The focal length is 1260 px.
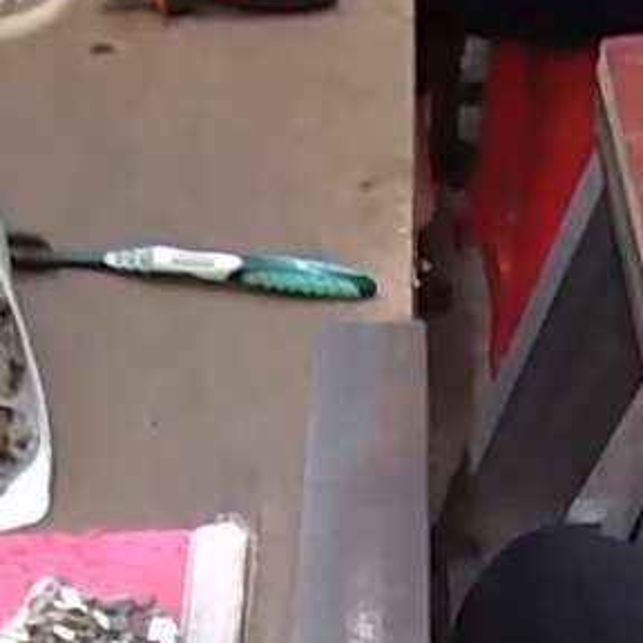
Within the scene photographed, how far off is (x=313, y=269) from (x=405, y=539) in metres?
0.16

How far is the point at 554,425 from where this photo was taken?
3.312 feet

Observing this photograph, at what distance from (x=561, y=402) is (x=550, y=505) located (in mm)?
140

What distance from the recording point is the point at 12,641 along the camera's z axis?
434mm

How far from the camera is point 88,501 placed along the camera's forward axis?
50.7 cm

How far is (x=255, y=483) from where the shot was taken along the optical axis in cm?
50.3

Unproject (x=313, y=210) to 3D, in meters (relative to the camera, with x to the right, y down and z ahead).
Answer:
(-0.004, -0.054, 0.637)

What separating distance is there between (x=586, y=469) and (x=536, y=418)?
0.305 feet

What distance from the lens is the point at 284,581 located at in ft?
1.53

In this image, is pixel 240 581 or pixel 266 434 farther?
pixel 266 434

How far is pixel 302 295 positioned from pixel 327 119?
0.14 meters

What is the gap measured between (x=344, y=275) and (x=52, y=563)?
195 mm

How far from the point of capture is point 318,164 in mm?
662

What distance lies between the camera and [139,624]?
0.44 meters

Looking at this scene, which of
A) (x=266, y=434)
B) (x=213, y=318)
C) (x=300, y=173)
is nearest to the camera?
(x=266, y=434)

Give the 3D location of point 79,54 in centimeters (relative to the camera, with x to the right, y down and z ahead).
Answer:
(-14.8, -16.1, 78.8)

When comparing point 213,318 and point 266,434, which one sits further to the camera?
point 213,318

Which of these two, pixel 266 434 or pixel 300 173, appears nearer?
pixel 266 434

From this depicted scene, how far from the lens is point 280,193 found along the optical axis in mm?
649

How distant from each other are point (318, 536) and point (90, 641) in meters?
0.10

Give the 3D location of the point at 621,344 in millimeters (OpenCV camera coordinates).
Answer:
(227, 19, 953)

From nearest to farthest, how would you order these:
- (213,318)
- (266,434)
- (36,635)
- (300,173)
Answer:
1. (36,635)
2. (266,434)
3. (213,318)
4. (300,173)

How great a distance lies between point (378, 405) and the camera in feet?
1.70
